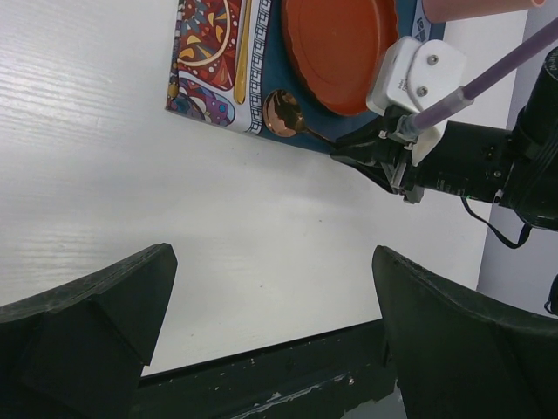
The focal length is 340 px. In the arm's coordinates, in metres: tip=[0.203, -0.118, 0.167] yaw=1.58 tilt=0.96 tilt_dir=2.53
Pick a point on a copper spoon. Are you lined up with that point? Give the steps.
Copper spoon: pixel (283, 118)
Where the gripper would land if it went straight down: (149, 206)
Error right in the image: about 0.119 m
Error up in the image: about 0.075 m
Image right, in the arm's axes = (cos(yaw), sin(yaw)) = (cos(1.58), sin(1.58)) = (-0.009, 1.000)
Image up, in the arm's axes = (-sin(yaw), cos(yaw)) = (-1.000, -0.009)
Move = error right * image right + error up * image up = 0.119 * (-0.009, 1.000) + 0.075 * (-1.000, -0.009) = (-0.076, 0.118) m
Goal = tip + move = (0.203, -0.118) + (-0.076, 0.118) = (0.127, 0.000) m
Length of the move = sqrt((-0.076)^2 + 0.118^2) = 0.140 m
Lined up (within 0.02 m)? 0.140 >= 0.02, so no
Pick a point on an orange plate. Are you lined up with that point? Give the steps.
Orange plate: pixel (337, 41)
Where the gripper would land if it went straight down: (149, 206)
Error right in the image: about 0.211 m
Error up in the image: about 0.165 m
Image right, in the arm's axes = (cos(yaw), sin(yaw)) = (cos(1.58), sin(1.58)) = (-0.009, 1.000)
Image up, in the arm's axes = (-sin(yaw), cos(yaw)) = (-1.000, -0.009)
Move = error right * image right + error up * image up = 0.211 * (-0.009, 1.000) + 0.165 * (-1.000, -0.009) = (-0.167, 0.210) m
Goal = tip + move = (0.203, -0.118) + (-0.167, 0.210) = (0.036, 0.092) m
Length of the move = sqrt((-0.167)^2 + 0.210^2) = 0.268 m
Lined up (within 0.02 m)? 0.268 >= 0.02, so no
